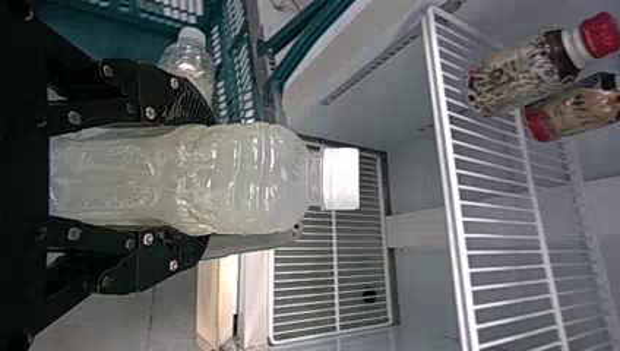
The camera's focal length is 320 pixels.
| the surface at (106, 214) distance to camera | 14.3 cm |
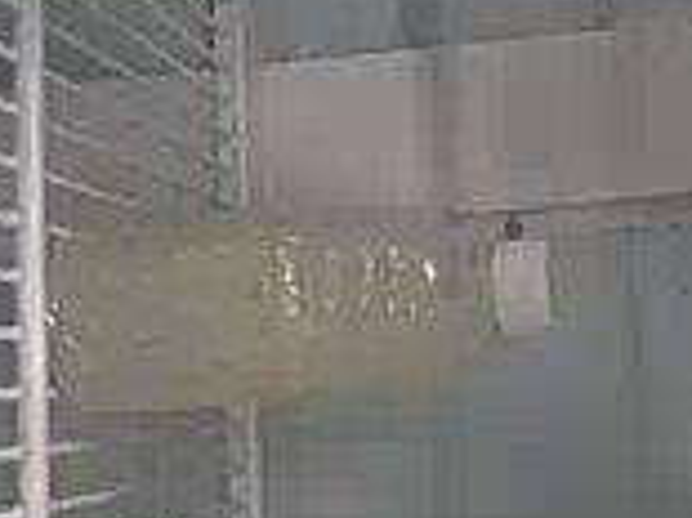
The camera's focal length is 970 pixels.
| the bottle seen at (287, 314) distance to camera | 30.5 cm |
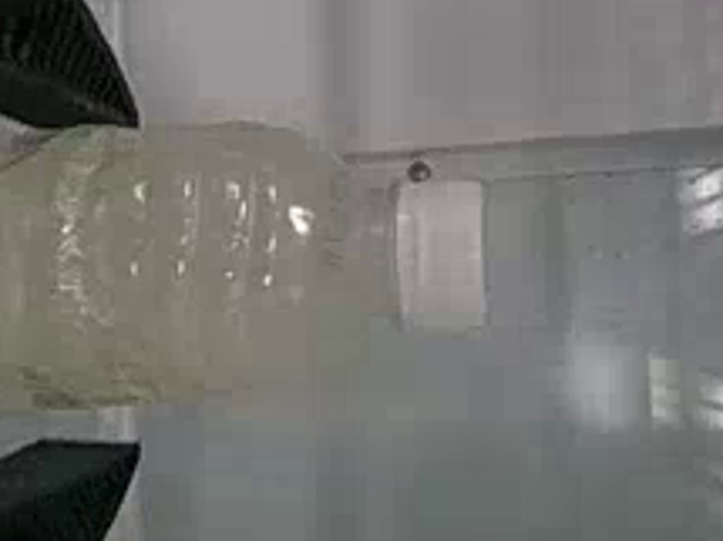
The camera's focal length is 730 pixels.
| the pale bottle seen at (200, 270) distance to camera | 15.0 cm |
